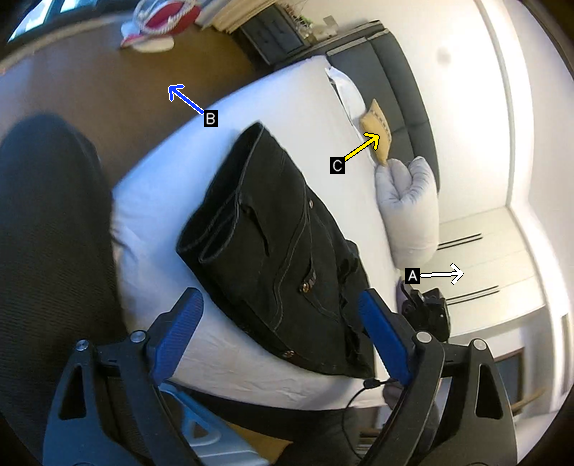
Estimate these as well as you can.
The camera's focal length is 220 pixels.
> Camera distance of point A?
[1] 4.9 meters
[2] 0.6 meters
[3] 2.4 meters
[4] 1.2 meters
3
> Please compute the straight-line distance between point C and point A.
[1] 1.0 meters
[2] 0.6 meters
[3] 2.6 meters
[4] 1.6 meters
3
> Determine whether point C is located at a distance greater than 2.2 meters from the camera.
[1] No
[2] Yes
1
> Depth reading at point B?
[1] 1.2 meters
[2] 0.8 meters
2
